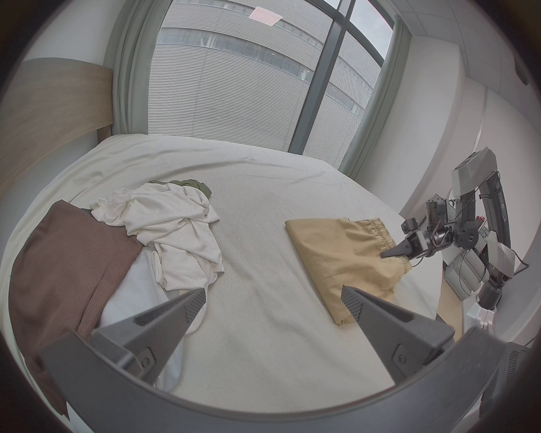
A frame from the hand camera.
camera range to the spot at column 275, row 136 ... 130.0 centimeters
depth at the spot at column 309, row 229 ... 34.4 centimeters
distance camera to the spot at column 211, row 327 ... 15.4 centimeters
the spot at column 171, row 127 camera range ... 85.3 centimeters
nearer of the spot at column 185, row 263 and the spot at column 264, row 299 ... The spot at column 185, row 263
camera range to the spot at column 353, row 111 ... 132.0 centimeters
